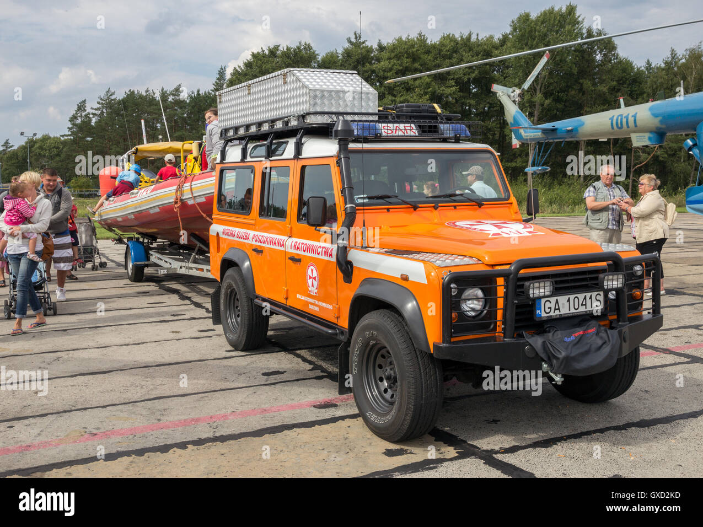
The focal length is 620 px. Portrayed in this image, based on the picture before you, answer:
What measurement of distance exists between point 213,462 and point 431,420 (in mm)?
1482

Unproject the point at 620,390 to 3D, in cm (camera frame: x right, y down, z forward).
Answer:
(214, 101, 496)

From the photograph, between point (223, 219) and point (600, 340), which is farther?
point (223, 219)

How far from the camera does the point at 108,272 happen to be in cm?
1411

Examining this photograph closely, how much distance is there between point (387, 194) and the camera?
534 cm

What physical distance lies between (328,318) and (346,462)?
1500mm

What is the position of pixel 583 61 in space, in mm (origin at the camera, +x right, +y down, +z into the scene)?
(22547, -19631, 60696)

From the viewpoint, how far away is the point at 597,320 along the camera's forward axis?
4455mm

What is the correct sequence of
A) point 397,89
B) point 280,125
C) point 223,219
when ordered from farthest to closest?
point 397,89
point 223,219
point 280,125

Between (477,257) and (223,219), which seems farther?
(223,219)

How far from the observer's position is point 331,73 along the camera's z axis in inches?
289

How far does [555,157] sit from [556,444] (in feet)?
209

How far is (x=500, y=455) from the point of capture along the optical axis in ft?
13.9

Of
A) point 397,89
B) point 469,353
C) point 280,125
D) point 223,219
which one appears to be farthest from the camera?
point 397,89

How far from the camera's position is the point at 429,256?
4.31 meters

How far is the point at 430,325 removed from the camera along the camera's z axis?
13.0 feet

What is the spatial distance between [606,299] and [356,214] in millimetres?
2010

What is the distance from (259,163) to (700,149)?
1283 cm

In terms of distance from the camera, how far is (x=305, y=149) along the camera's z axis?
5842 millimetres

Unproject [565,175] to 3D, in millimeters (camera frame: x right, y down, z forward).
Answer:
(21789, -8992, 63475)

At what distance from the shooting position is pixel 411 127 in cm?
578

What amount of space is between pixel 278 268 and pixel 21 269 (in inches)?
153
